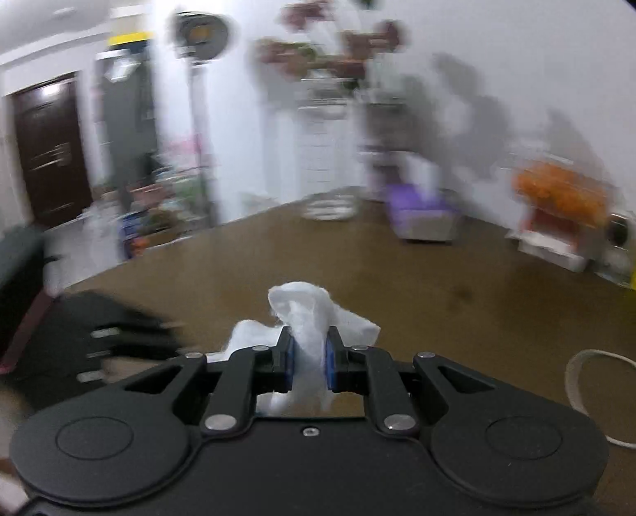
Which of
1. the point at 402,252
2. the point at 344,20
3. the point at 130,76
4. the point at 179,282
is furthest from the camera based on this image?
the point at 130,76

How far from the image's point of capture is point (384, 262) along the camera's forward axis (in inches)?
18.36

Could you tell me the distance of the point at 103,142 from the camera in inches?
81.80

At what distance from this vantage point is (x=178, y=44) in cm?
82.3

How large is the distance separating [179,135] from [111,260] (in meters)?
1.149

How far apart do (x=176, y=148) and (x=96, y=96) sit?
1.227 meters

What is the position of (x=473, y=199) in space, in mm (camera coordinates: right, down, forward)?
(356, -135, 629)

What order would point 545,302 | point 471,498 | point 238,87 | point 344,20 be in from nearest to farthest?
point 471,498, point 545,302, point 344,20, point 238,87

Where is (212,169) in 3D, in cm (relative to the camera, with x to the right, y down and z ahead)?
(-61.2, -51.7, 166.2)

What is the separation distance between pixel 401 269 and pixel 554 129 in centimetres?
43.3

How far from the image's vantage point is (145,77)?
2.054m

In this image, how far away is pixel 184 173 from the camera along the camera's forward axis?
1713 mm

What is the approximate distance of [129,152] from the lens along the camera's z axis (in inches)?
87.16

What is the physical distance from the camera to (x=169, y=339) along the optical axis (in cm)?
19.0

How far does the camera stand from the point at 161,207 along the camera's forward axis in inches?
75.49

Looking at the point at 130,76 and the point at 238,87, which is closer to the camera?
the point at 238,87

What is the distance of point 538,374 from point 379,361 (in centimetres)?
27.8

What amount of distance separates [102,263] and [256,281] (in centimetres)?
231.8

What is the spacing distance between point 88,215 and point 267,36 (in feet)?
8.725

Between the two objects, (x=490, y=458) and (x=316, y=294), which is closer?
(x=490, y=458)

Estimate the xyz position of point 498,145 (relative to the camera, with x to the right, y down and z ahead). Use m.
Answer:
(0.384, -0.239, 0.537)

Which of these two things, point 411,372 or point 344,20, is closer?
point 411,372

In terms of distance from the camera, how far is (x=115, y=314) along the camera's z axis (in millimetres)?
183
